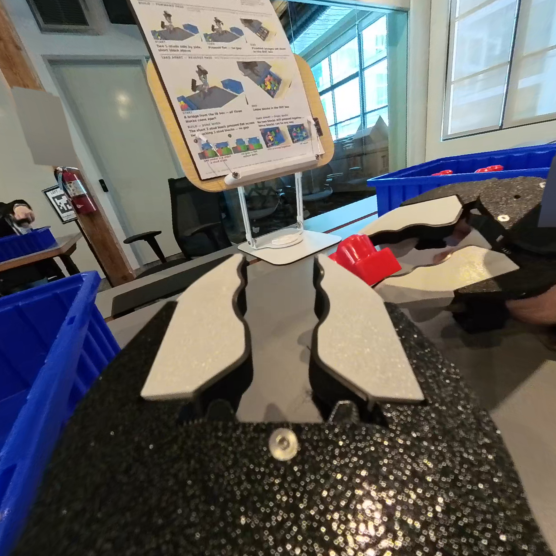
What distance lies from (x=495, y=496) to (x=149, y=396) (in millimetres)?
76

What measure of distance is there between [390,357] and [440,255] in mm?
188

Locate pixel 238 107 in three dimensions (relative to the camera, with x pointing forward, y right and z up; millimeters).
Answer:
(451, -74, 317)

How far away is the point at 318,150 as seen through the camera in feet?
1.736

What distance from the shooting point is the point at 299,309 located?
0.310m

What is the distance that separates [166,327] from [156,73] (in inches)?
19.52

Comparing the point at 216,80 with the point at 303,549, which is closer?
the point at 303,549

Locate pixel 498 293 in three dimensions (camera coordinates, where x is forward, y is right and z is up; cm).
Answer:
(14.4, 13.1, -0.9)

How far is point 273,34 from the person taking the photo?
491mm

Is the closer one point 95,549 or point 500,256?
point 95,549

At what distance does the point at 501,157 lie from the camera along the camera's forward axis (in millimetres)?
497

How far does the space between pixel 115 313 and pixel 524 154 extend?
31.81 inches

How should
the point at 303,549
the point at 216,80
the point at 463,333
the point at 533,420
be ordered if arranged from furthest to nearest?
the point at 216,80, the point at 463,333, the point at 533,420, the point at 303,549

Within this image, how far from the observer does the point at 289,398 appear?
196mm

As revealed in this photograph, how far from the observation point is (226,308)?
0.090 meters

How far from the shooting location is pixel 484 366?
18.5 cm

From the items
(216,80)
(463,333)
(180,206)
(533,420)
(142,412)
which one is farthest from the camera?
(180,206)

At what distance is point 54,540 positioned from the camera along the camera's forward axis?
0.042 metres

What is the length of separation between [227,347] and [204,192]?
1.674 m

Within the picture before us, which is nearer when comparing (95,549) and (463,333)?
(95,549)

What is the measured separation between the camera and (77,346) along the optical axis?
0.493ft

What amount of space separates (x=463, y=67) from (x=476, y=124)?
751 mm

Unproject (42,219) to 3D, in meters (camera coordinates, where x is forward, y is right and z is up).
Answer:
(2.873, -2.750, 0.674)
